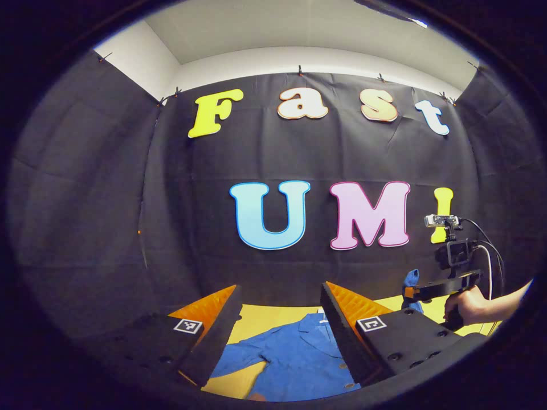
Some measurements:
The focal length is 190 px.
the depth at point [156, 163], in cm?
81.6
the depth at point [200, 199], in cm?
80.2
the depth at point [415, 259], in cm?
63.6
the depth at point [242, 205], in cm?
76.6
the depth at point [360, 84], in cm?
72.3
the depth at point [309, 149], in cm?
75.0
